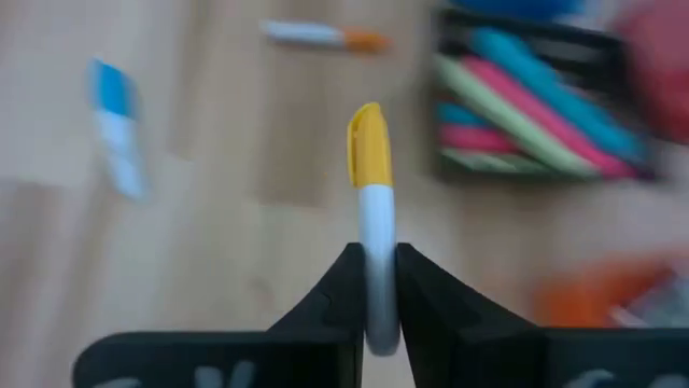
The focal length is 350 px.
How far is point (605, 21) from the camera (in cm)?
31.7
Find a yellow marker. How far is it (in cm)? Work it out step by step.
Pixel: (369, 210)
Edge pixels: (360, 231), (395, 228)
Apparent size = sqrt((395 - 360)^2 + (231 - 228)^2) = 35 px
Physical size: about 1.1 cm
Depth = focal length * physical size / apparent size = 350 * 1.1 / 35 = 11.0 cm
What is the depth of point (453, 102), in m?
0.237
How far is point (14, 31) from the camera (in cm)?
21.8
